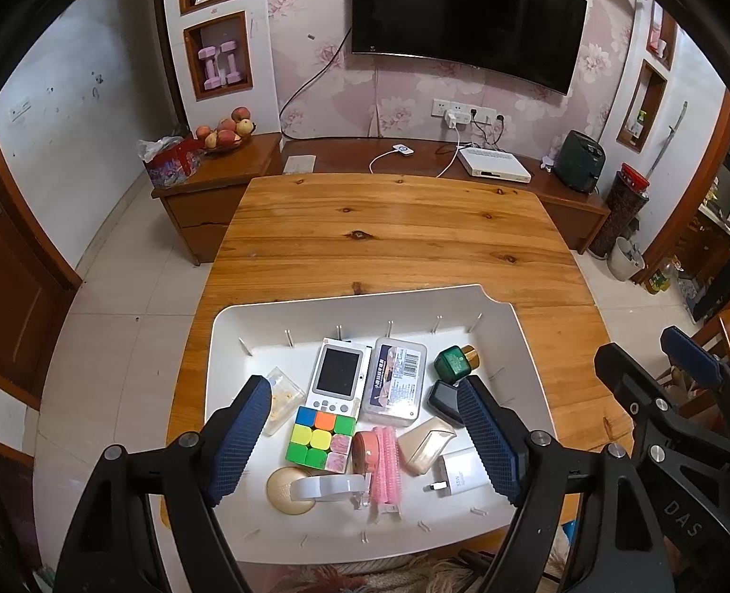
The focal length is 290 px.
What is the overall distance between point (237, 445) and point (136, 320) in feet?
4.818

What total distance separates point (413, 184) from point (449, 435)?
1.552ft

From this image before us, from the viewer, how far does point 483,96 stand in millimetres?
1087

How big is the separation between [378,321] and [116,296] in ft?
5.273

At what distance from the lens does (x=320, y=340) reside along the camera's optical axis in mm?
334

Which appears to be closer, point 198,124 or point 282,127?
point 198,124

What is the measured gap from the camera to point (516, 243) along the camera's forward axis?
47.2cm

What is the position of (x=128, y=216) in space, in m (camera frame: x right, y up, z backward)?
(-1.763, 0.614, -1.574)

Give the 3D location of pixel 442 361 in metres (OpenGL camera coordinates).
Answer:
(0.085, -0.071, -0.306)

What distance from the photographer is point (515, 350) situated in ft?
0.911

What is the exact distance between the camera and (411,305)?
310mm

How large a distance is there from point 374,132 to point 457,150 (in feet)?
1.371

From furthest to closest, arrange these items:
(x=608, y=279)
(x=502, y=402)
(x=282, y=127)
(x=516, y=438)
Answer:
(x=608, y=279) → (x=282, y=127) → (x=502, y=402) → (x=516, y=438)

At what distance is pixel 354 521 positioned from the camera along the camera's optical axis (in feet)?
0.754

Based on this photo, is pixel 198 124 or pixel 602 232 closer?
pixel 198 124

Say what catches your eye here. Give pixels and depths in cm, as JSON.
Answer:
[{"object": "white tray", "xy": [228, 327], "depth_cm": 27.9}, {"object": "black case", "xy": [444, 403], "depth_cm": 28.7}, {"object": "green bottle", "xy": [453, 363], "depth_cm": 29.7}, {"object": "wooden table", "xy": [389, 233], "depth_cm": 46.8}, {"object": "white charger", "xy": [458, 474], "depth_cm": 23.7}, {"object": "pink brush", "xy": [387, 464], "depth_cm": 24.9}]

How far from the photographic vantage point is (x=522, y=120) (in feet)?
3.816

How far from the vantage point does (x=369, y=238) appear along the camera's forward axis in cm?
45.8
